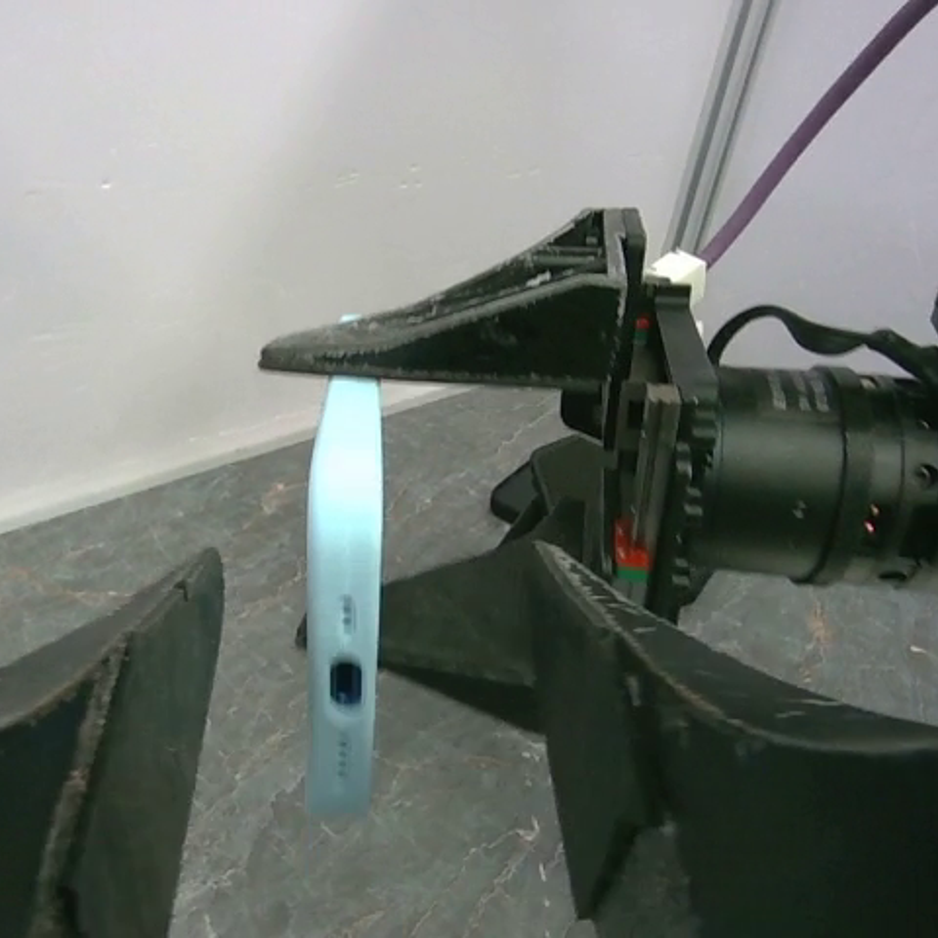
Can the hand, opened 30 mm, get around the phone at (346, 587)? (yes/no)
yes
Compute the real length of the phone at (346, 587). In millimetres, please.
86
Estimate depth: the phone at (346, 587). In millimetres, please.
124
